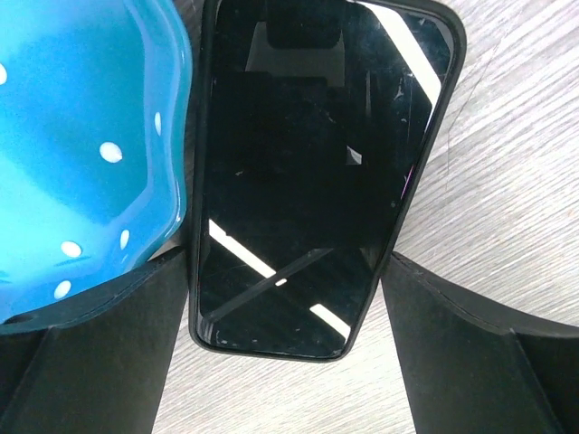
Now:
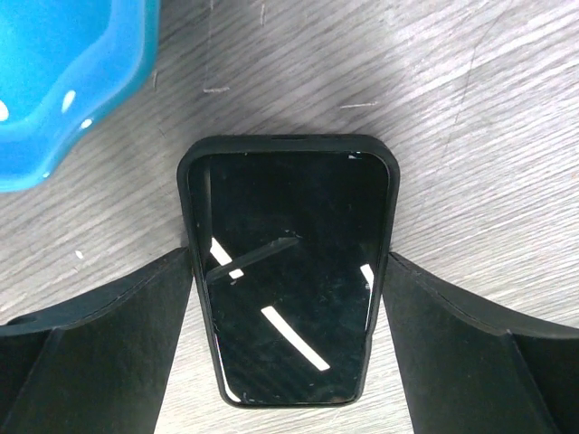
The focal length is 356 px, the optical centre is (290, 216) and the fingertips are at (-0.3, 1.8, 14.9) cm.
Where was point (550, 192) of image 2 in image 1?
[549, 230]
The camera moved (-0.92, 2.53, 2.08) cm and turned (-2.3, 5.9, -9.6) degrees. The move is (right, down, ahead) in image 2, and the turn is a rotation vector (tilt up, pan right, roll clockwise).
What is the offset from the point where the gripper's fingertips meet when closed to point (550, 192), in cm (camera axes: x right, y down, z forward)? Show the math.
Match in image 1: (549, 230)
Lens distortion: small
Corrected for the turn = (549, 230) rotated by (2.3, -5.9, 9.6) degrees = (492, 252)
Parallax in y = 252 - 192 = 60 px
Pixels from centre = 252 - 216 = 36 px
Depth = (focal length · move down - pixels from centre · move ahead) / parallax = (356 · 2.53 - 36 · 2.08) / 60 = (900.68 - 74.88) / 60 = 825.8 / 60 = 13.8 cm
Right of the camera = (x - centre x) · depth / focal length = (550 - 290) · 13.8 / 356 = 10.1 cm
Down from the camera = (y - centre y) · depth / focal length = (192 - 216) · 13.8 / 356 = -0.9 cm
From the fingertips = (right, down, depth) - fingertips = (10.1, -0.9, 13.8) - (-0.3, 1.8, 14.9) = (10.4, -2.7, -1.1) cm
Between the fingers? no
